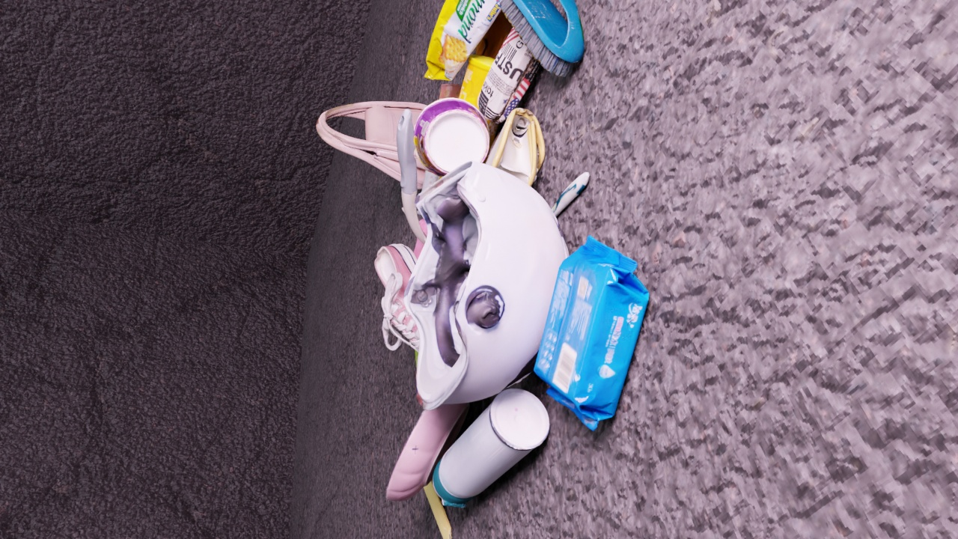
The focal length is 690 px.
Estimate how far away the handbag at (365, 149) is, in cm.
131.0
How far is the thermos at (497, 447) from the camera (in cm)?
79.2
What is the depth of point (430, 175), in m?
1.085
